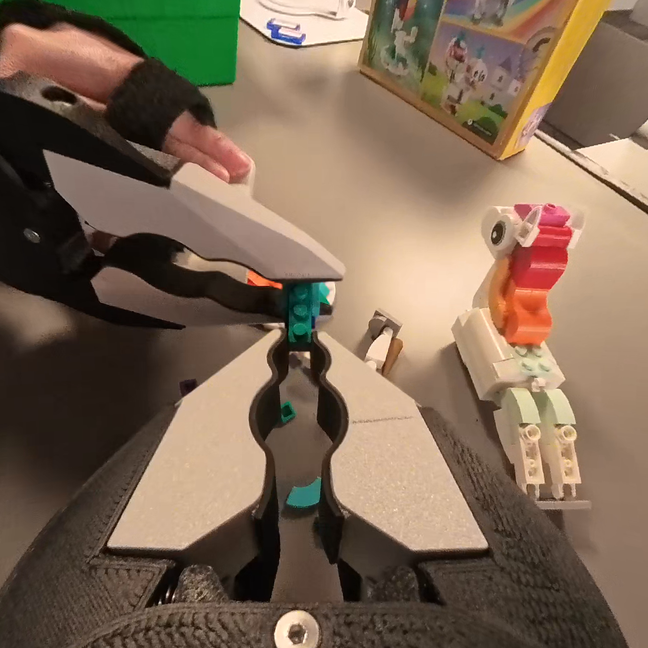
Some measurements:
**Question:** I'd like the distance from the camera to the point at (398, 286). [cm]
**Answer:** roughly 24.9 cm

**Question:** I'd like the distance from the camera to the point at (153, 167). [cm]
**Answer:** roughly 12.0 cm

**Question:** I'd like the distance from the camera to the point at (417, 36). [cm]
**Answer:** roughly 38.6 cm

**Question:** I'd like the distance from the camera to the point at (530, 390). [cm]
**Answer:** roughly 17.7 cm

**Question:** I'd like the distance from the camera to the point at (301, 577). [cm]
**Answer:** roughly 13.6 cm

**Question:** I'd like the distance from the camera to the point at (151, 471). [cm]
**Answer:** roughly 7.3 cm

